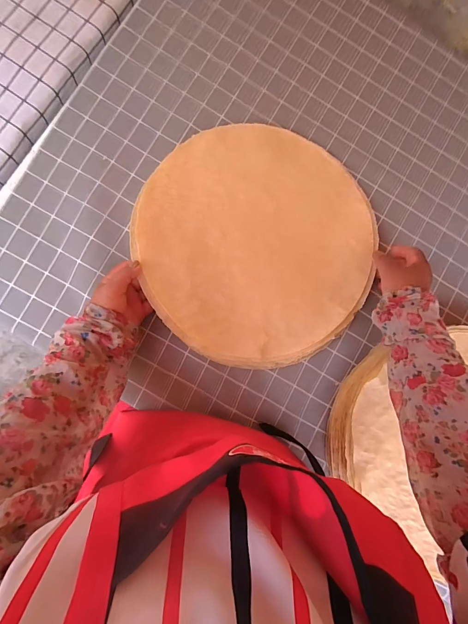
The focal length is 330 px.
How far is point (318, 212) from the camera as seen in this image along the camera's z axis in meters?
0.535

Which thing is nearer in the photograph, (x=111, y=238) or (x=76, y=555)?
(x=76, y=555)

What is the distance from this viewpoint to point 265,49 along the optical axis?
21.89 inches

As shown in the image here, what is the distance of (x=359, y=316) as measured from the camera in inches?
21.19

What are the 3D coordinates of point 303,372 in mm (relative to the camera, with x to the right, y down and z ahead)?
(110, 96, 525)

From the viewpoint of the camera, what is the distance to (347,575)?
0.190 meters

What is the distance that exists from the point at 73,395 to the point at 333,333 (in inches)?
14.54

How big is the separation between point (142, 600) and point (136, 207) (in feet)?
1.462

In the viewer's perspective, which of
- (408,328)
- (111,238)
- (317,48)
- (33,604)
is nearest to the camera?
(33,604)

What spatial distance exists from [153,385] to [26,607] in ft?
1.131

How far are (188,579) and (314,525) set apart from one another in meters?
0.086

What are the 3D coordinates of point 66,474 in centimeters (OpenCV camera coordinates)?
(-18.0, 17.5, 35.8)

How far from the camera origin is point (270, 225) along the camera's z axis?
1.741 feet

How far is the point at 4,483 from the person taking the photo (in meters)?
0.277

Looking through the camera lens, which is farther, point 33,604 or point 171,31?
point 171,31

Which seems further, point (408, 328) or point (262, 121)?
point (262, 121)

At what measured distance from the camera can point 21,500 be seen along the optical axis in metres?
0.247

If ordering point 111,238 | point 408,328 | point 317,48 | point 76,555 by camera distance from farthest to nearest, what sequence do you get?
point 317,48, point 111,238, point 408,328, point 76,555

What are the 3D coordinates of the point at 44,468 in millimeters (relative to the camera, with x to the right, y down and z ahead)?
(-176, 145, 308)

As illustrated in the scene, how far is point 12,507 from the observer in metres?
0.237

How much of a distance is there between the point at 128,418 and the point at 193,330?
0.538ft

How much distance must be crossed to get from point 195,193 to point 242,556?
46.4cm

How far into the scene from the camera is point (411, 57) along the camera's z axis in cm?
58.5
